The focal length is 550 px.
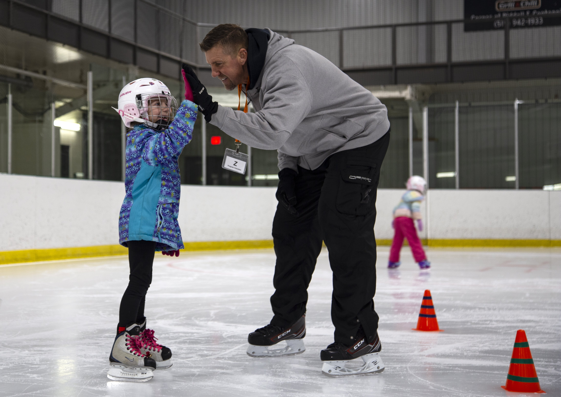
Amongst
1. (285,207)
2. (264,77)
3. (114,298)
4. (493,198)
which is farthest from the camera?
(493,198)

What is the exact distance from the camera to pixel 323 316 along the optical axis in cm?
341

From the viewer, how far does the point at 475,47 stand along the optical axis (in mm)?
11859

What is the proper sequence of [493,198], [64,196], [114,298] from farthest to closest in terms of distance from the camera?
[493,198] > [64,196] > [114,298]

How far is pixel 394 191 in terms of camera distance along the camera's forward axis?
470 inches

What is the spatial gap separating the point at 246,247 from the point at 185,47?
4658 millimetres

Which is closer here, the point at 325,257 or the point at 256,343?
the point at 256,343

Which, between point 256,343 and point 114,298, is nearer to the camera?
point 256,343

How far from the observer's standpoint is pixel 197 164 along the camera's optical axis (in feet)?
35.7

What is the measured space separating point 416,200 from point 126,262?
4.01m

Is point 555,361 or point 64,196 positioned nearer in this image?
point 555,361

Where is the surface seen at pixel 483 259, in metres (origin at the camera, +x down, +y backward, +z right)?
(0.93, -8.29, 3.08)

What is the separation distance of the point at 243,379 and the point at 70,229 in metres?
6.69

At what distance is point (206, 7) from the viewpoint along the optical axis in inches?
525

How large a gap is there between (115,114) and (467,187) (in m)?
7.57

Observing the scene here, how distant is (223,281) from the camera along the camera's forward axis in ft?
17.7

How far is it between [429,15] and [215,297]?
36.1 ft

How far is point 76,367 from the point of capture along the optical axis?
85.8 inches

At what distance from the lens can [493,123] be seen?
478 inches

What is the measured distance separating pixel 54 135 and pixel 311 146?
678cm

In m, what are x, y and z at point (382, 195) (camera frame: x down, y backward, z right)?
(-0.07, -11.91, 2.24)

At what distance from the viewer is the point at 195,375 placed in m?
2.07

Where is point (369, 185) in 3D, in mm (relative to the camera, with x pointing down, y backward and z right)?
(-51, -2223, 362)
